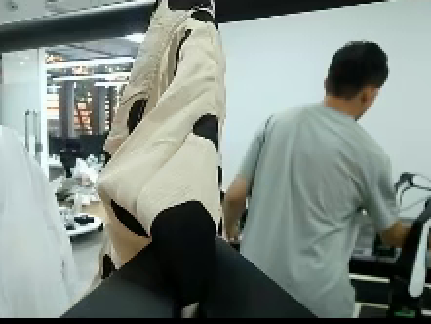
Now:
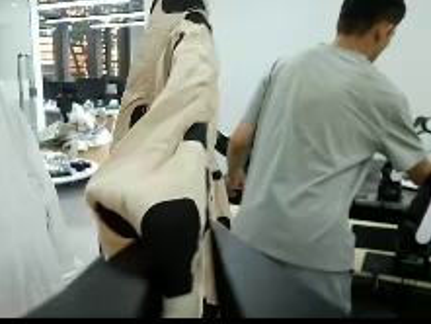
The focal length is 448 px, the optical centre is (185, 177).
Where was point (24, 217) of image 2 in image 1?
[44, 268]
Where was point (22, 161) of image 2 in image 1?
[43, 217]
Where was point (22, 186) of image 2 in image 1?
[43, 240]
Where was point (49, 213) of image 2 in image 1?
[65, 264]
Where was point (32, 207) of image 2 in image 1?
[50, 259]
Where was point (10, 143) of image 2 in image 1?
[34, 202]
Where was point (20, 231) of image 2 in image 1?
[40, 280]
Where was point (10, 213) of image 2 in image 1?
[33, 264]
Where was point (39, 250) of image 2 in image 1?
[56, 298]
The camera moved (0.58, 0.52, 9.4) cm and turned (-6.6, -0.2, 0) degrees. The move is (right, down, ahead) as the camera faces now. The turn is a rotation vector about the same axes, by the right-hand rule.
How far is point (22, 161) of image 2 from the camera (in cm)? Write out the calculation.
In image 1: (43, 217)
Lens distortion: small
Corrected for the turn = (43, 217) rotated by (6.6, 0.2, 0) degrees = (45, 165)
Shift in x = 45 − 22 = 23 px
Pixels from centre = 45 − 185 = -140 px
Depth = (focal length × move right − pixels from centre × move ahead) ÷ shift = (448 × 0.58 − (-140) × 9.4) ÷ 23 = (259.84 − (-1316)) ÷ 23 = 1575.84 ÷ 23 = 68.5 cm
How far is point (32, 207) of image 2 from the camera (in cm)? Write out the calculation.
In image 1: (50, 259)
Lens distortion: small
Corrected for the turn = (50, 259) rotated by (6.6, 0.2, 0) degrees = (54, 206)
Shift in x = 54 − 32 = 22 px
Pixels from centre = 54 − 185 = -131 px
Depth = (focal length × move right − pixels from centre × move ahead) ÷ shift = (448 × 0.58 − (-131) × 9.4) ÷ 22 = (259.84 − (-1231.4)) ÷ 22 = 1491.24 ÷ 22 = 67.8 cm
